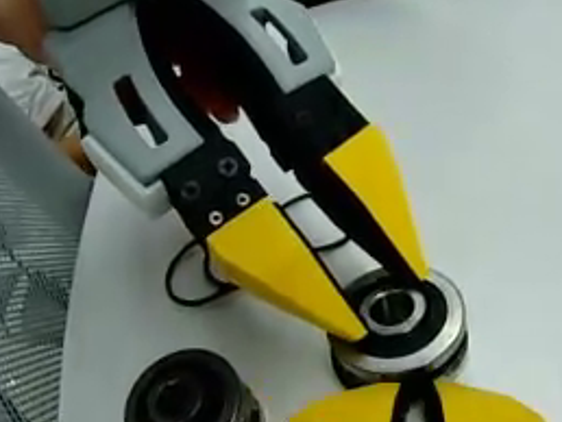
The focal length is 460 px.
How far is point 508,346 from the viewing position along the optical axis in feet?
0.409

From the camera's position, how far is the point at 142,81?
128 mm

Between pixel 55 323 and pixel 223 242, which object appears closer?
pixel 223 242

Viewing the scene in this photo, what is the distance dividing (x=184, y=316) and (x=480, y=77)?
231mm

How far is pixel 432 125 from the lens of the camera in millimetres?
240

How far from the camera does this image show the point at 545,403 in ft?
0.347

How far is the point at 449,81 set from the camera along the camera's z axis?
0.276 metres

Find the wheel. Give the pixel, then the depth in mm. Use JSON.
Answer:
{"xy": [404, 329], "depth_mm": 121}

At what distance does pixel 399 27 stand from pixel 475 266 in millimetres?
313

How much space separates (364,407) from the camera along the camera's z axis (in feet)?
0.311

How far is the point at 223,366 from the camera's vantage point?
0.134m

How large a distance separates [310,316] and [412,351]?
0.029m

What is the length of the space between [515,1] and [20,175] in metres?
0.473

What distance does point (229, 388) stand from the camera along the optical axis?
126 millimetres

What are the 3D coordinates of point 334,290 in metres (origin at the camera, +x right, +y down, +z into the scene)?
(0.013, 0.021, 0.119)

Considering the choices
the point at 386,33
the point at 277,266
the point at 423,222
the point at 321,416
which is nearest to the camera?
the point at 321,416

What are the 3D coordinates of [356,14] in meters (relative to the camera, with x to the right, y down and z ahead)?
(0.077, -0.220, 0.478)

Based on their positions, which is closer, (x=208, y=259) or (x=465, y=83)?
(x=208, y=259)
